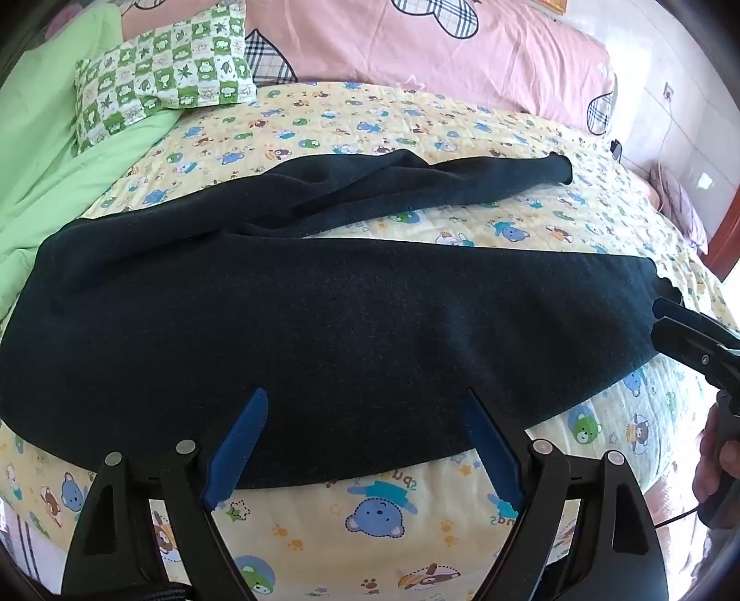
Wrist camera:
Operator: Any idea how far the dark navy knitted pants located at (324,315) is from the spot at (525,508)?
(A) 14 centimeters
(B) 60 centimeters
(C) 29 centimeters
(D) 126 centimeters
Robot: (A)
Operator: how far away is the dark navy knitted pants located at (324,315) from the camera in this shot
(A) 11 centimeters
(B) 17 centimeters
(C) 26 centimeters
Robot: (B)
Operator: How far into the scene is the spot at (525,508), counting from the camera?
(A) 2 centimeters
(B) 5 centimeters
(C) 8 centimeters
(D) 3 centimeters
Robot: (B)
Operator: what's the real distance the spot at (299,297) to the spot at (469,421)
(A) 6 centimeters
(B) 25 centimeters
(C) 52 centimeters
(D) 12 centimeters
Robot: (D)
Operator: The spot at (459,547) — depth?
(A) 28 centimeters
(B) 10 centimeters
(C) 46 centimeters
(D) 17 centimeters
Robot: (B)
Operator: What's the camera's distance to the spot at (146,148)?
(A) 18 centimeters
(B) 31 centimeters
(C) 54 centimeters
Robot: (B)
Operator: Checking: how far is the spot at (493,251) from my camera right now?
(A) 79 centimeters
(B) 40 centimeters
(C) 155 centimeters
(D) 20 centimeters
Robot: (D)
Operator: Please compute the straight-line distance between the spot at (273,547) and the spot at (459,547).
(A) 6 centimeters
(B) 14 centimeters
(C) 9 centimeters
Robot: (C)
